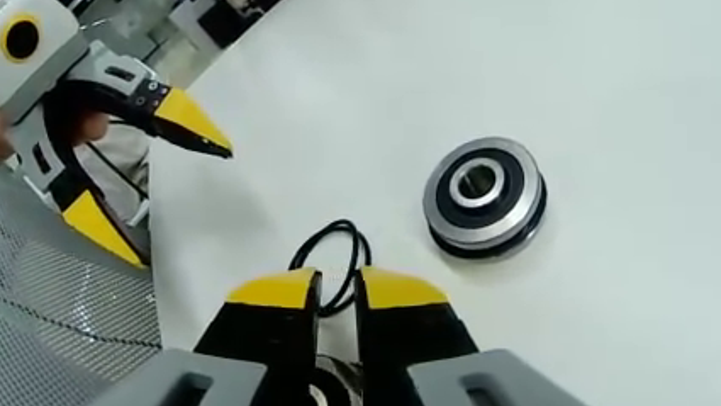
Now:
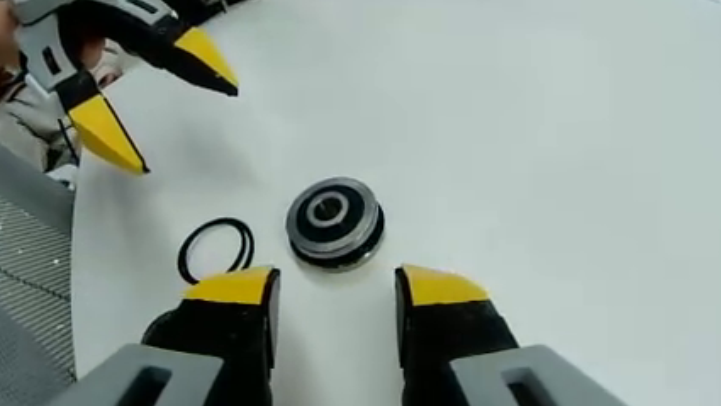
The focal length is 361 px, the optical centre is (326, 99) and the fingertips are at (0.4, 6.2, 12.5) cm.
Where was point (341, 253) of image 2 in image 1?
[505, 238]
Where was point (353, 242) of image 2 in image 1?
[519, 220]
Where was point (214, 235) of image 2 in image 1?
[323, 246]
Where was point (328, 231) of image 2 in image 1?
[483, 212]
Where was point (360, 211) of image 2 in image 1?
[520, 179]
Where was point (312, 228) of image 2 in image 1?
[461, 210]
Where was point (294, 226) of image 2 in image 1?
[435, 211]
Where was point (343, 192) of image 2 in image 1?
[492, 157]
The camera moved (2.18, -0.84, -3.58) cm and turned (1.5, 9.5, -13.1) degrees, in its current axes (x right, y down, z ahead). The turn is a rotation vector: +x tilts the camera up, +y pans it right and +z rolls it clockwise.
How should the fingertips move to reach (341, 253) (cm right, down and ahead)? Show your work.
Same point in image 1: (505, 238)
Lens distortion: too large to triangulate
Depth ~ 13.7 cm
Right of the camera ~ 0.6 cm
Down from the camera ~ 6.3 cm
From the fingertips = (right, down, depth) - fingertips = (0.6, 6.3, 13.7) - (0.4, 6.2, 12.5) = (0.2, 0.1, 1.2) cm
Between the fingers? maybe
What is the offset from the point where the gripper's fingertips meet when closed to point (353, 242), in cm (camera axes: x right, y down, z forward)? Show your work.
Same point in image 1: (519, 220)
Lens distortion: too large to triangulate
Depth ~ 13.8 cm
Right of the camera ~ 1.1 cm
Down from the camera ~ 5.8 cm
From the fingertips = (right, down, depth) - fingertips = (1.1, 5.8, 13.8) - (0.4, 6.2, 12.5) = (0.7, -0.4, 1.3) cm
Between the fingers? maybe
